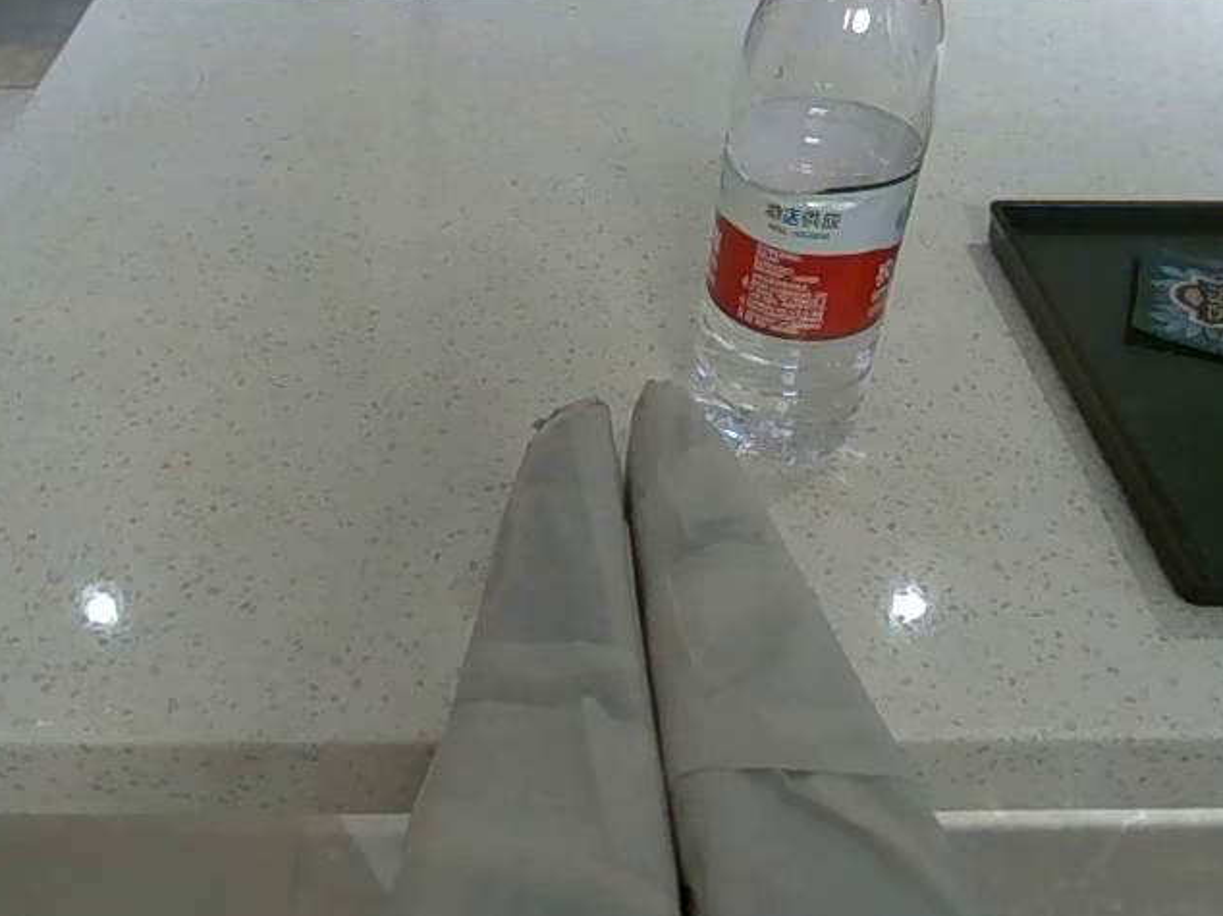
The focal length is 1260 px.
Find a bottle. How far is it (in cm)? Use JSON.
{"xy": [842, 41], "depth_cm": 37.0}
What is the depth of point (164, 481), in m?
0.463
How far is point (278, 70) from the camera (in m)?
0.707
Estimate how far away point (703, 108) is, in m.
0.673
